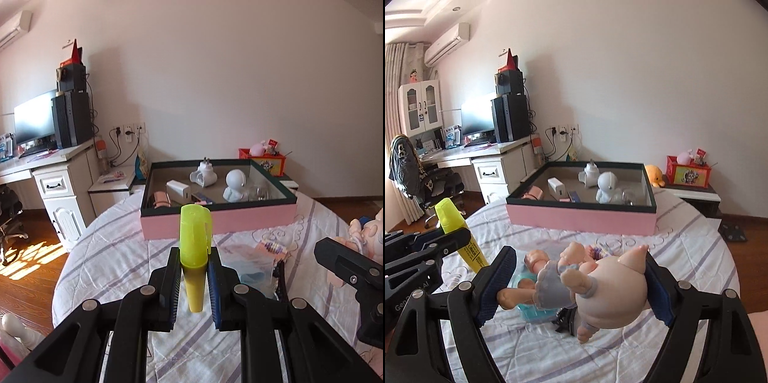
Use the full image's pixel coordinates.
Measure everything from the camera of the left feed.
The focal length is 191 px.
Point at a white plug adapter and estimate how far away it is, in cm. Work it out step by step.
Position in the image: (204, 175)
Endpoints: (197, 167), (210, 185)
Span in the image = sqrt((210 - 197)^2 + (185 - 167)^2) = 22 px
Physical span: about 5.3 cm
Distance from the camera = focal length * physical span / span in the image = 191 * 5.3 / 22 = 46.0 cm
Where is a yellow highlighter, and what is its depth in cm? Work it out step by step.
Position in the image: (195, 245)
Endpoints: (179, 258), (207, 258)
Span in the image = 207 - 179 = 28 px
Physical span: about 1.6 cm
Distance from the camera = focal length * physical span / span in the image = 191 * 1.6 / 28 = 10.9 cm
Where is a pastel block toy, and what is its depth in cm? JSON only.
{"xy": [274, 246], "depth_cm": 26.1}
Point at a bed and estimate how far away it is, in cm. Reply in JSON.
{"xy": [110, 264], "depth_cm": 25.8}
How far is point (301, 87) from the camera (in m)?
1.22
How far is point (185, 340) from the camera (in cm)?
16.3
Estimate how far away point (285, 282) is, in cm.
20.5
